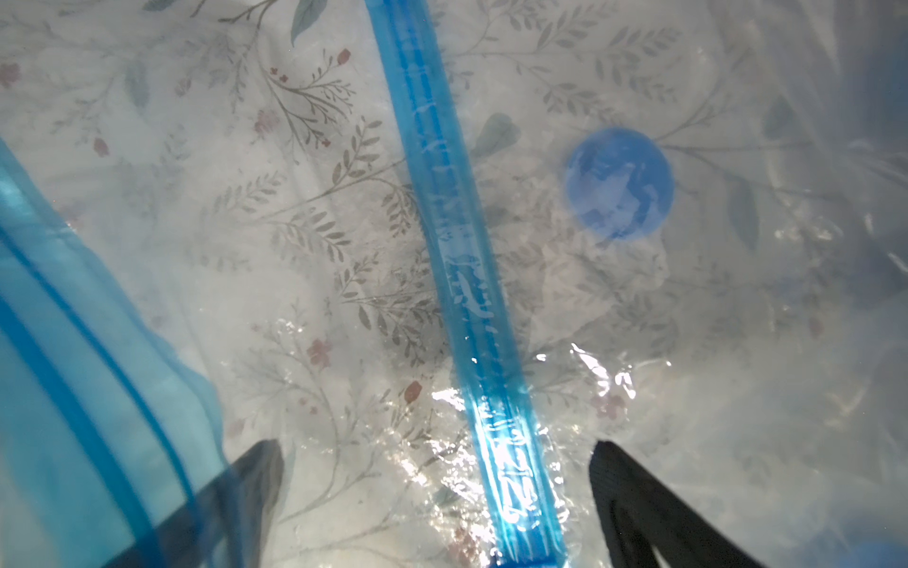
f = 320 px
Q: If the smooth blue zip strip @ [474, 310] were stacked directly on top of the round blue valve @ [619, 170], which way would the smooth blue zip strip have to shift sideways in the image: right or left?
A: right
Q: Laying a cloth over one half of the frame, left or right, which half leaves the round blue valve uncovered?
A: left
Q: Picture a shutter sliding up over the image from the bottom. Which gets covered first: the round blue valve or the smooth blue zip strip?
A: the smooth blue zip strip
